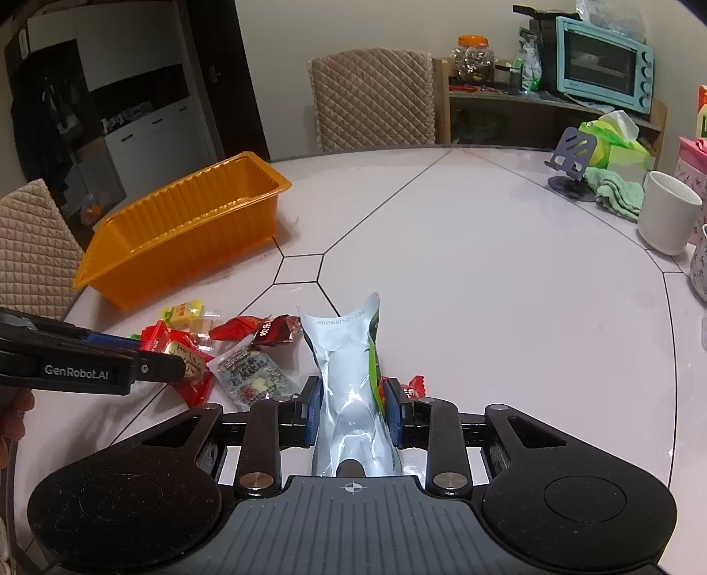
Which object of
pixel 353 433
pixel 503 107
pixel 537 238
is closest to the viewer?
pixel 353 433

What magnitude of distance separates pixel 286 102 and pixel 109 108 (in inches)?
63.77

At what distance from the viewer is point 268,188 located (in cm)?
38.1

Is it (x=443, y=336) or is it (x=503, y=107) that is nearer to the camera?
(x=443, y=336)

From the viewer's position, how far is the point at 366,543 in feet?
0.138

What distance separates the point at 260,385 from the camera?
208mm

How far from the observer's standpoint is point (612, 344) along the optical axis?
211 mm

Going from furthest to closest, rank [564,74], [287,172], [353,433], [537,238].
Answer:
[564,74] > [287,172] > [537,238] > [353,433]

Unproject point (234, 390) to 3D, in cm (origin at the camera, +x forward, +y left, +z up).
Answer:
(20.8, 8.0, -5.7)

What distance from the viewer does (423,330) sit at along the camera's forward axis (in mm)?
256

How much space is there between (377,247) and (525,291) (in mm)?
157

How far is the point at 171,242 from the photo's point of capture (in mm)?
305

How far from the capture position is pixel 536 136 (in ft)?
3.725

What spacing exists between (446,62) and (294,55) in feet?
2.278

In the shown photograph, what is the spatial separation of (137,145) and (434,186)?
2.449 metres

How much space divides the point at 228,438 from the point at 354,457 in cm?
5.4

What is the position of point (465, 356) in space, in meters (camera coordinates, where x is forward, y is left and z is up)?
(0.232, -0.083, -0.037)

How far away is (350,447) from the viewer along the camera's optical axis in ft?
0.401

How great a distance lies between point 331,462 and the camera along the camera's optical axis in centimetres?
11.9

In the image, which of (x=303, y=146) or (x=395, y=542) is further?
(x=303, y=146)

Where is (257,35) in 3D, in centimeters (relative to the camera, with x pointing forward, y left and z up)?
(100.3, 40.2, 113.7)

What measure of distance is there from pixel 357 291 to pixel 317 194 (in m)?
0.229
